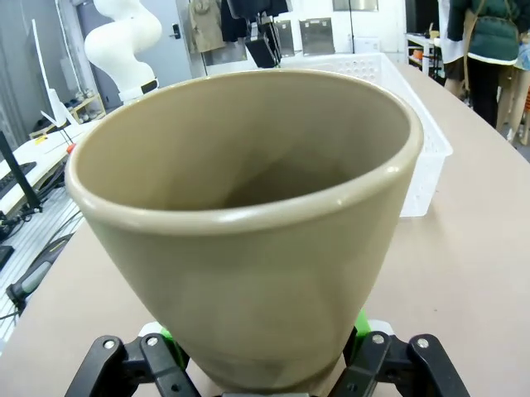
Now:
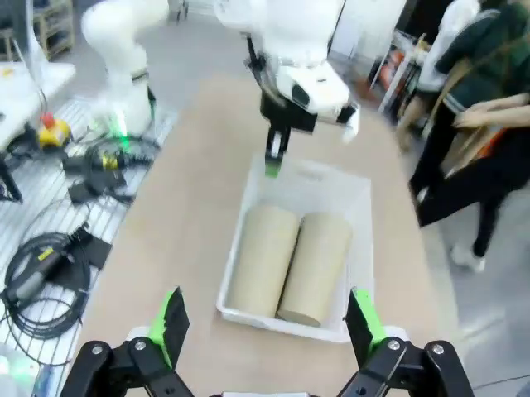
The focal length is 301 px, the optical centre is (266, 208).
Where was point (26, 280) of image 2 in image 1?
[32, 272]
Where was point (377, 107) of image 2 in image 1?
hidden
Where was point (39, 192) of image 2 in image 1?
[65, 212]
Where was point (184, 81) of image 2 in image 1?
hidden
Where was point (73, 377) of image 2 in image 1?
on the gripper
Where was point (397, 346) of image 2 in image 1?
on the gripper
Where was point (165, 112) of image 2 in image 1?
hidden
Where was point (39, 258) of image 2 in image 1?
[49, 252]
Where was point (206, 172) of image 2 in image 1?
hidden
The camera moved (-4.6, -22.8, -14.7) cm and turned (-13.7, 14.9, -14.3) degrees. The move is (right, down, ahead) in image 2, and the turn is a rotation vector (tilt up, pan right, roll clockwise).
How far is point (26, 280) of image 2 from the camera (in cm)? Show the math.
Same point in image 1: (32, 272)
Lens distortion: too large to triangulate
Depth by eye ≈ 43.5 cm
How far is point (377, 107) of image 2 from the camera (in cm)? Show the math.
Same point in image 1: hidden, so can't triangulate
Depth by eye ≈ 266.7 cm
